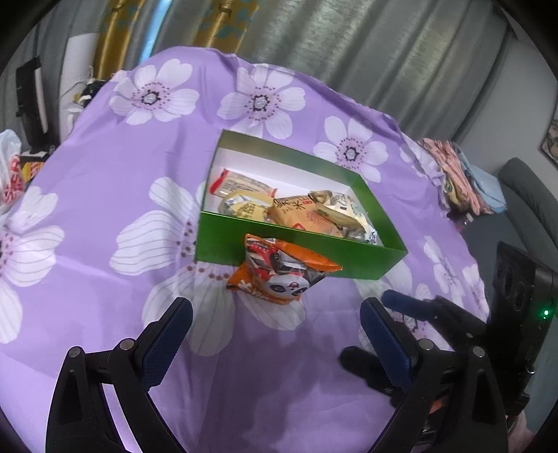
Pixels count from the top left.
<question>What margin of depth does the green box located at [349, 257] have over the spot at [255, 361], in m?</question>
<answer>0.079 m.</answer>
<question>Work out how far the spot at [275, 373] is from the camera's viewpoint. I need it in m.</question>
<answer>0.166 m.</answer>
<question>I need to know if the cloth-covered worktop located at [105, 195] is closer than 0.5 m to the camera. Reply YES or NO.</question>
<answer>YES.</answer>
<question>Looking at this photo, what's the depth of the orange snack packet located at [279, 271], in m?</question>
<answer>0.166 m.</answer>
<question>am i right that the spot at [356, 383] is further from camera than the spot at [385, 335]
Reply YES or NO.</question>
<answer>YES.</answer>
